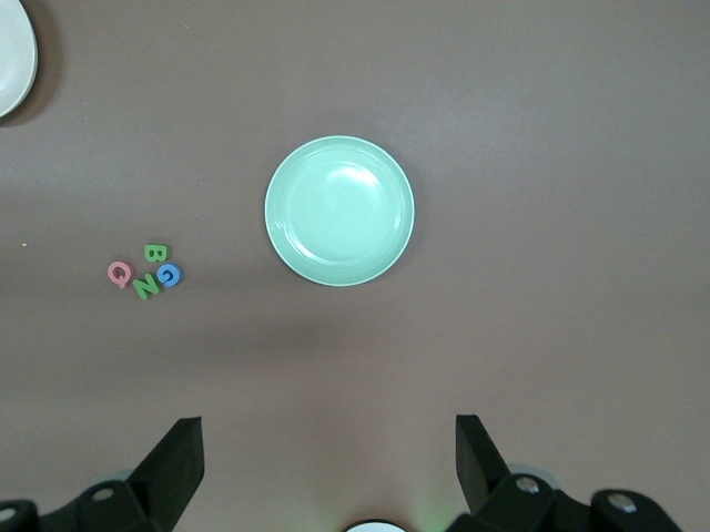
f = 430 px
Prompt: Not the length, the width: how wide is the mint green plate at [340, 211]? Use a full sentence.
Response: The true width of the mint green plate at [340, 211] is 0.198 meters.

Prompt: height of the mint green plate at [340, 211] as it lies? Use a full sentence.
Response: The mint green plate at [340, 211] rises 0.019 meters from the table.

